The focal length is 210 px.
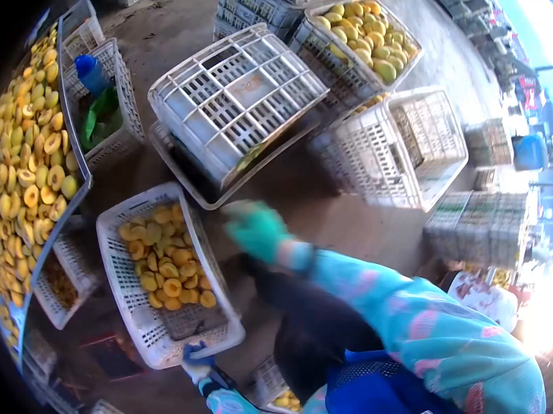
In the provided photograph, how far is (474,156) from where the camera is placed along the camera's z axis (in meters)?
1.598

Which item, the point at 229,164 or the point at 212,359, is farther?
the point at 212,359

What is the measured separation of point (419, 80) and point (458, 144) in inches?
46.17

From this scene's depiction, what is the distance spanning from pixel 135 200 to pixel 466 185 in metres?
2.734

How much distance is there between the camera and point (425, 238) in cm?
129.8

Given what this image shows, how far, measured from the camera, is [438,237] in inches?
48.70

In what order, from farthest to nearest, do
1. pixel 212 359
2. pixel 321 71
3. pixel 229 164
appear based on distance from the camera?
pixel 321 71 > pixel 212 359 > pixel 229 164

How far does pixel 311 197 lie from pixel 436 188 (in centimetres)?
62.5

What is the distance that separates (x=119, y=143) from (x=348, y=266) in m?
0.882

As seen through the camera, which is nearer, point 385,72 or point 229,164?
point 229,164

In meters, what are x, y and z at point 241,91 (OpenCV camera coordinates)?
(-0.081, -0.249, 0.406)

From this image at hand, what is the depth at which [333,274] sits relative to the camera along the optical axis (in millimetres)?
302

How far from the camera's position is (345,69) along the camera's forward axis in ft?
1.724

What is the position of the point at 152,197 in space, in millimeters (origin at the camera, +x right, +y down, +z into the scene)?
(-419, -33, 624)

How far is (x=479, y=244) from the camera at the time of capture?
83.7 cm

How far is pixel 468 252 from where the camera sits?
94.8cm

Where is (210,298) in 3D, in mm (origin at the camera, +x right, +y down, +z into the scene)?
(-269, 355, 750)

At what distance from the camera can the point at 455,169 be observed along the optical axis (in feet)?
2.029

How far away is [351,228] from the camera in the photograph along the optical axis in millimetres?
1119

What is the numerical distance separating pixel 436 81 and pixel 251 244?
2.444 meters

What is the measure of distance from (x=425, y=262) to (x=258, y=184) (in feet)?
4.696

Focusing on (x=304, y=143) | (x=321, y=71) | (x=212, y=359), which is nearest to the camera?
(x=212, y=359)

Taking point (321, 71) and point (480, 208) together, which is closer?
point (321, 71)
